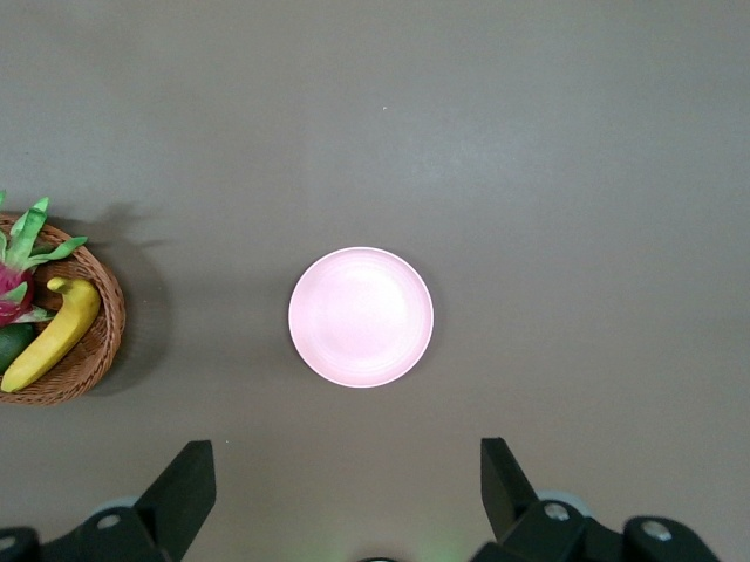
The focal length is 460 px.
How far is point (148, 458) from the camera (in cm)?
67.3
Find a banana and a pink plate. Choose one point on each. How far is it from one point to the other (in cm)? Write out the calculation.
Banana: pixel (66, 328), depth ≈ 58.1 cm
Pink plate: pixel (360, 307), depth ≈ 63.2 cm
Offset across the image ≈ 37.9 cm
Depth offset = 63.2 - 58.1 = 5.1 cm
Distance = √(offset across the image² + depth offset²) = √(37.9² + 5.1²) = 38.2 cm
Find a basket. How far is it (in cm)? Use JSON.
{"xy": [87, 362], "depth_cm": 62.1}
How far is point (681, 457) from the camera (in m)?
0.68
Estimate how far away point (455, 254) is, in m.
0.63
